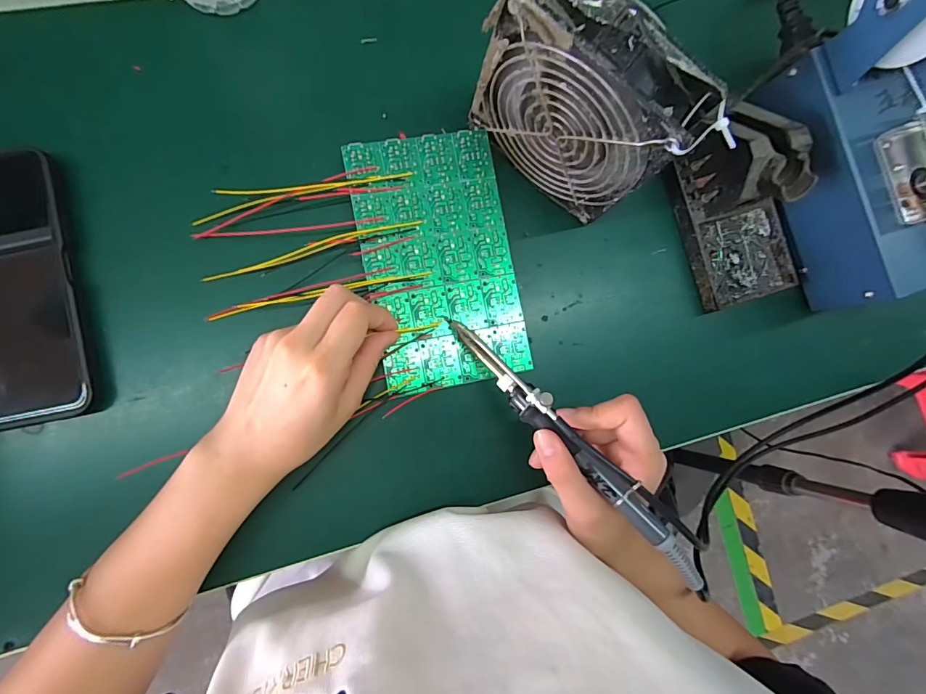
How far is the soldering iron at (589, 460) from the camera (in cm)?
26.2
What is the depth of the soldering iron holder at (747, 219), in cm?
32.1
